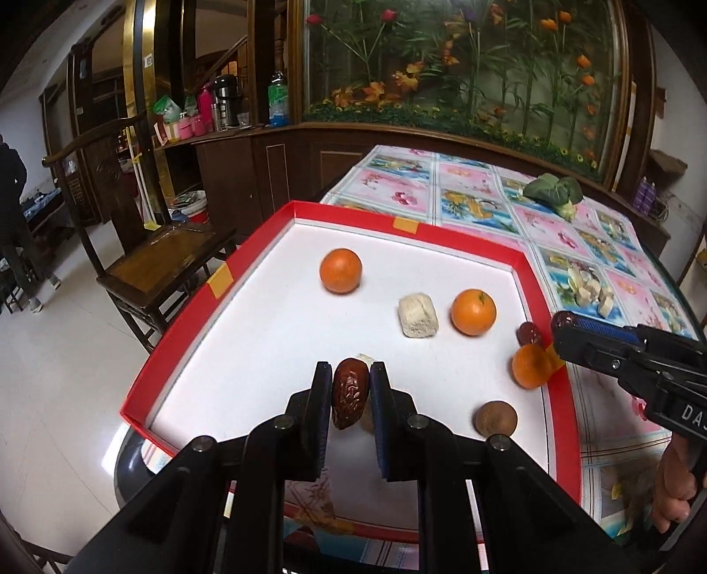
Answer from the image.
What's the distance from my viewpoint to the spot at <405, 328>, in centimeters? approx. 17.4 cm
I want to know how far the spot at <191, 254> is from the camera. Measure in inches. approx. 28.4 in
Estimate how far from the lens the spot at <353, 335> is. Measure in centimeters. approx. 18.2 cm
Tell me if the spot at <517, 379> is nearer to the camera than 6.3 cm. no
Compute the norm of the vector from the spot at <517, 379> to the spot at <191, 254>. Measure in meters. approx. 0.843 m
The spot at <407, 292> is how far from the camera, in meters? approx. 0.216 m
